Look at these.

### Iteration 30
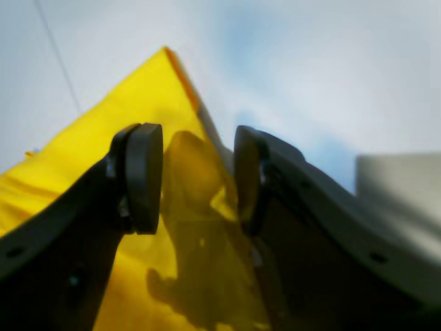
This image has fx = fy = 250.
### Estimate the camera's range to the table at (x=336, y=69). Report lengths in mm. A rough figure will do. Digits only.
104

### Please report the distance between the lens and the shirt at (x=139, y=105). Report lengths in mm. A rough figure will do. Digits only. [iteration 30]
144

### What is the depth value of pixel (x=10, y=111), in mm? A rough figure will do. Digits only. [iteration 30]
209


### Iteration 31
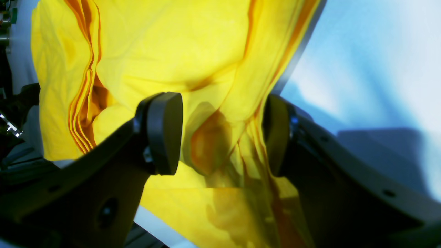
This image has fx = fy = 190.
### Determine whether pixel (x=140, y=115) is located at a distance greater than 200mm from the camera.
Nope.

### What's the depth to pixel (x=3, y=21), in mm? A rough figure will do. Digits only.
409

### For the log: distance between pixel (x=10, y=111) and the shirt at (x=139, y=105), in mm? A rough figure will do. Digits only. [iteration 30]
157

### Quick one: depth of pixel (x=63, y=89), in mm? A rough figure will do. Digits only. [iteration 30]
176

